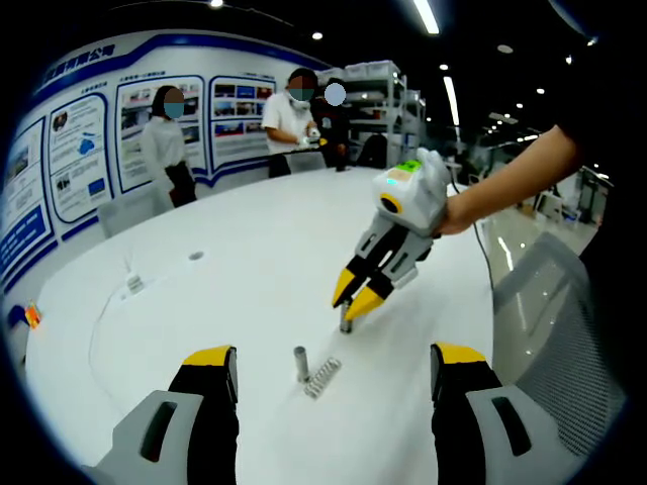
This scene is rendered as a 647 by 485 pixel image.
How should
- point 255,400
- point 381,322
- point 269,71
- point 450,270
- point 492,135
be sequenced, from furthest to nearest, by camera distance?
1. point 492,135
2. point 269,71
3. point 450,270
4. point 381,322
5. point 255,400

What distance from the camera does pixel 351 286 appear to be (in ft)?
0.817

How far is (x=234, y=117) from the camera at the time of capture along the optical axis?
188.0 centimetres

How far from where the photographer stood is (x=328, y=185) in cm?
106.8

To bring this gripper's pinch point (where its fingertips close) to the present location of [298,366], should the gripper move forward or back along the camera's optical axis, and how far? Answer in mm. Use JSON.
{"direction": "forward", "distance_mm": 72}

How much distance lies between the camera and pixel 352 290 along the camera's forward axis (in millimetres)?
253

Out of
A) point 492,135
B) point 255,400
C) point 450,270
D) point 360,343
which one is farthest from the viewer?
point 492,135

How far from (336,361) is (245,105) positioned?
262.6cm

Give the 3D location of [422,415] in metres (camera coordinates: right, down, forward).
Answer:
(0.097, 0.176, 0.157)

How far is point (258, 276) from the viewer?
0.379 metres

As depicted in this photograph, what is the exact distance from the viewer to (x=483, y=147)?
333.6cm

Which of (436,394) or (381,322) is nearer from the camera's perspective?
(436,394)

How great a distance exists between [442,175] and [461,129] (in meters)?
4.947

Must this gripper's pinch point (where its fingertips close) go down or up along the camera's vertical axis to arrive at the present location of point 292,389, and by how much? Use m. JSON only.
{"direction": "down", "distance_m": 0.097}

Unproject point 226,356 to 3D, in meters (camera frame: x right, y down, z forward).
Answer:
(-0.051, 0.054, 0.087)

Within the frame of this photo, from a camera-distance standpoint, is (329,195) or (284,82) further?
(284,82)

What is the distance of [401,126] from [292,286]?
2774 mm

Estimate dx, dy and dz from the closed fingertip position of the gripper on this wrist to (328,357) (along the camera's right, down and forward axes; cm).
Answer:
(-0.5, 7.4, 12.0)

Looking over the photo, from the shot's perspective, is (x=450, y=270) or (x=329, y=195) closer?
(x=450, y=270)

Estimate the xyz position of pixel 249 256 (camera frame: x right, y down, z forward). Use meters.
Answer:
(-0.174, 0.019, 0.442)

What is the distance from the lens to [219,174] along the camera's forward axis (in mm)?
2023

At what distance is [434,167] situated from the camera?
17.1 cm

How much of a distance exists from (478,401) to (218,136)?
2493mm

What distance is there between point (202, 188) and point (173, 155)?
0.866m

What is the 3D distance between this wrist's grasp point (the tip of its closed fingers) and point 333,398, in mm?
123

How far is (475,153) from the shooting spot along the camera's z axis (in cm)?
345.8

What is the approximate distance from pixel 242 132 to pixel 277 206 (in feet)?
6.294
